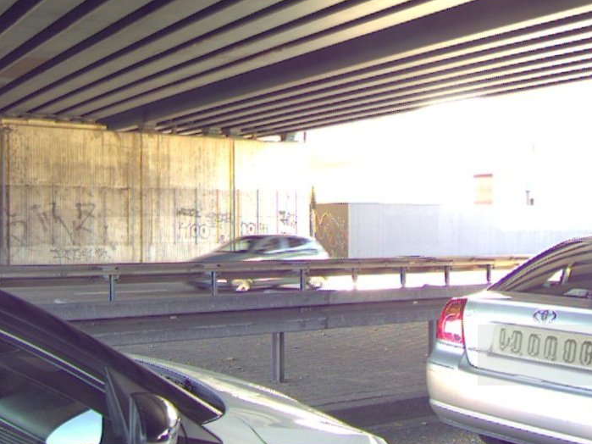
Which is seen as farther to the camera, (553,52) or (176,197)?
(176,197)

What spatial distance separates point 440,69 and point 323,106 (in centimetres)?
775

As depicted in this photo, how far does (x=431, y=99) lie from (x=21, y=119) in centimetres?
1341

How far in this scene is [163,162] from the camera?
1203 inches

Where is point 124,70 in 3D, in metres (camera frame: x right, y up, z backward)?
(-4.41, 3.77, -21.17)

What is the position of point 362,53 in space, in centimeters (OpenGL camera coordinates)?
(147, 385, -2075)

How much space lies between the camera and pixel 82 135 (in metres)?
28.2

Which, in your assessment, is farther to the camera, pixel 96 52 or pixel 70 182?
pixel 70 182

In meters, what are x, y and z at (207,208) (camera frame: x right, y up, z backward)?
(-3.45, 0.47, -32.14)

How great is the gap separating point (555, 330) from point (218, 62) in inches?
670

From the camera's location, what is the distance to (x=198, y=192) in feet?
104

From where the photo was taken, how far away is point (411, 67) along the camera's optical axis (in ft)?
73.7

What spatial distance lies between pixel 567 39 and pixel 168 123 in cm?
1623

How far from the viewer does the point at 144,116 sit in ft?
99.7

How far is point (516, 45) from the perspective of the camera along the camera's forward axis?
66.5ft

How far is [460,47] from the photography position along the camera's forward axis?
20940 mm

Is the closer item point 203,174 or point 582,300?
point 582,300

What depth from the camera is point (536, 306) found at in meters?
4.89

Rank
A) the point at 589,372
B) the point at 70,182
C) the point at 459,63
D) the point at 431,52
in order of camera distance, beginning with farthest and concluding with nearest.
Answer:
the point at 70,182, the point at 459,63, the point at 431,52, the point at 589,372

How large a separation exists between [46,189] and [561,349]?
24.6 meters

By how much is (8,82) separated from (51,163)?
5475mm

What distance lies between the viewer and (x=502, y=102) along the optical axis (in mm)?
73409

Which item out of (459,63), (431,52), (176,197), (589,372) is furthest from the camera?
(176,197)
